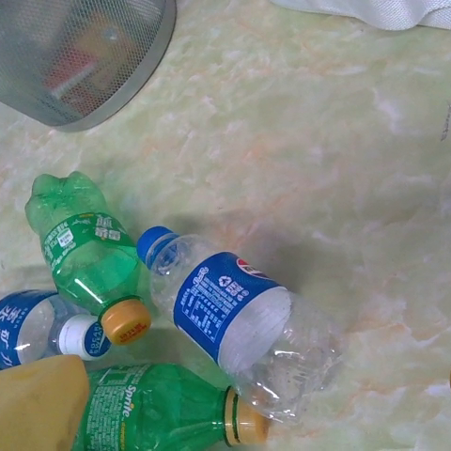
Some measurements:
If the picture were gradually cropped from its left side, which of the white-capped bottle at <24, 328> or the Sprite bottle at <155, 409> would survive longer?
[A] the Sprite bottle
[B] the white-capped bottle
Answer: A
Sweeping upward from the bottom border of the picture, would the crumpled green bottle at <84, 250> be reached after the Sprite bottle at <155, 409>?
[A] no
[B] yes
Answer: B
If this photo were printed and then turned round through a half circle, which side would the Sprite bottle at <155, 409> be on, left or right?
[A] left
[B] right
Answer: B
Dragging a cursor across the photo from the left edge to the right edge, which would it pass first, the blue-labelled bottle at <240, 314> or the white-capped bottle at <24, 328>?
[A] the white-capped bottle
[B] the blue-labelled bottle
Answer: A
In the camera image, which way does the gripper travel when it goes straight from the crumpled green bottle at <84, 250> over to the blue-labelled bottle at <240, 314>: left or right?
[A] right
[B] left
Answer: A
